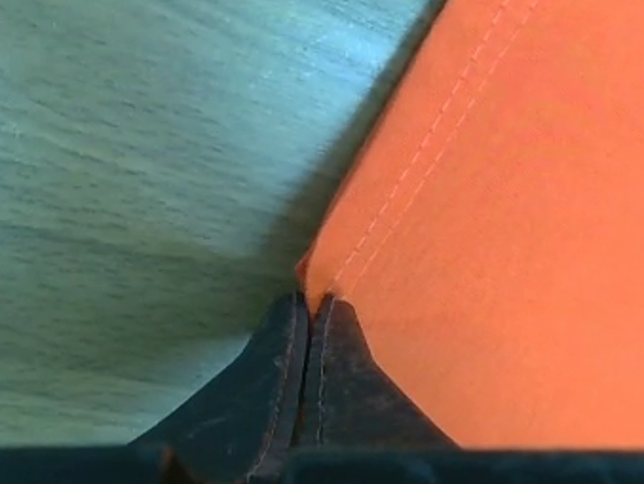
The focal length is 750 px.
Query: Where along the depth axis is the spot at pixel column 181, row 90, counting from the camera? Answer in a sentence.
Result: The estimated depth of the spot at pixel column 181, row 90 from the camera is 13.4 cm.
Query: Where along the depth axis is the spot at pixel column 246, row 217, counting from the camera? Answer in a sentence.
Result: The estimated depth of the spot at pixel column 246, row 217 from the camera is 14.6 cm.
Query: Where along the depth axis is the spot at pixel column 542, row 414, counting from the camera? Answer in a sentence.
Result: The estimated depth of the spot at pixel column 542, row 414 from the camera is 17.8 cm.
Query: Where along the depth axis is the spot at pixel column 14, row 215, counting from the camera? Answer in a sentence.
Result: The estimated depth of the spot at pixel column 14, row 215 from the camera is 13.2 cm.
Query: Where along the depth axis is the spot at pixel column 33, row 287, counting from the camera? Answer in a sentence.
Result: The estimated depth of the spot at pixel column 33, row 287 from the camera is 13.7 cm.
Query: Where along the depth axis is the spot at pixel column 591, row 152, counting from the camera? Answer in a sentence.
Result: The estimated depth of the spot at pixel column 591, row 152 from the camera is 15.9 cm.
